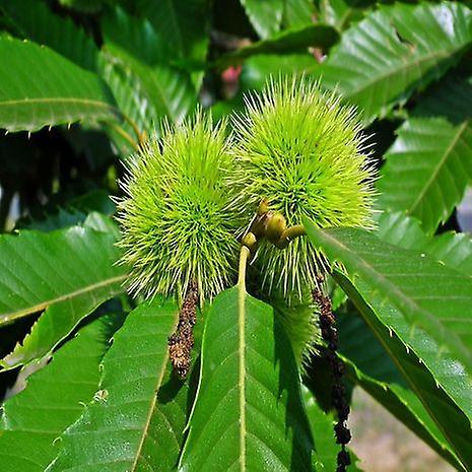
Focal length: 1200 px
Q1. Figure out the length of the spiky green husk at (301, 171).
A. 3.2 inches B. 11.3 inches C. 6.0 inches D. 21.2 inches
A1. A

